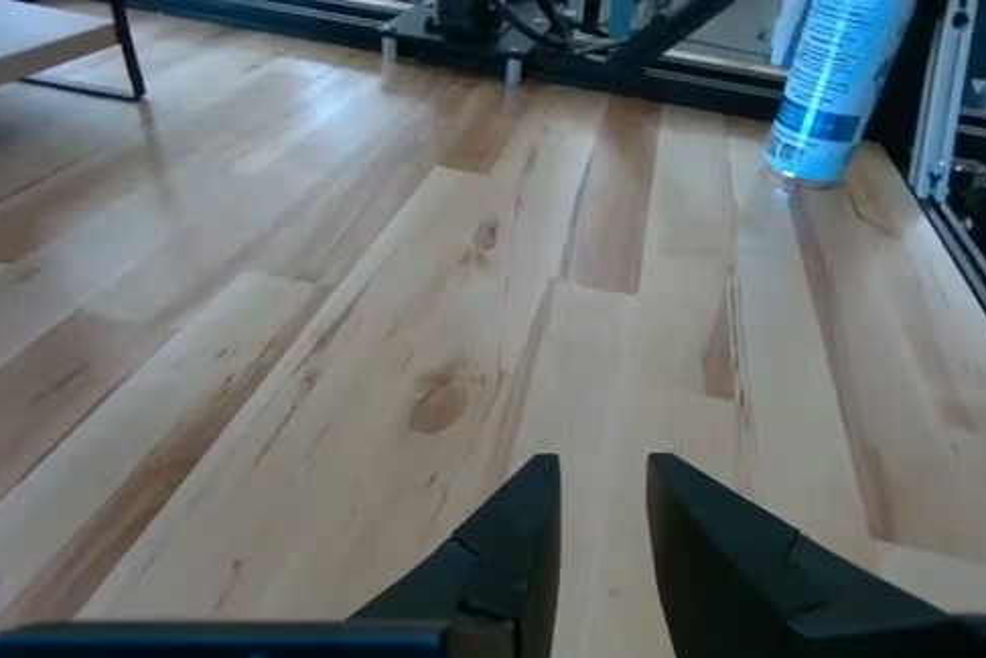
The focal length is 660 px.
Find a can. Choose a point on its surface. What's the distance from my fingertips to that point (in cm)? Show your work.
Where the fingertips would meet: pixel (609, 486), depth: about 11.0 cm
Can: pixel (853, 33), depth: about 39.0 cm
Ahead = object depth - fingertip depth = 39.0 - 11.0 = 28.0 cm
Right of the fingertips: about 17.2 cm
Down from the fingertips: about -22.2 cm
Total distance = sqrt(ahead^2 + right^2 + down^2) = sqrt(28.0^2 + 17.2^2 + (-22.2)^2) = 39.7 cm
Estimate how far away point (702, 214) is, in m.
0.40
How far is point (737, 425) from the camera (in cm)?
25.6
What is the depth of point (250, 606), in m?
0.18
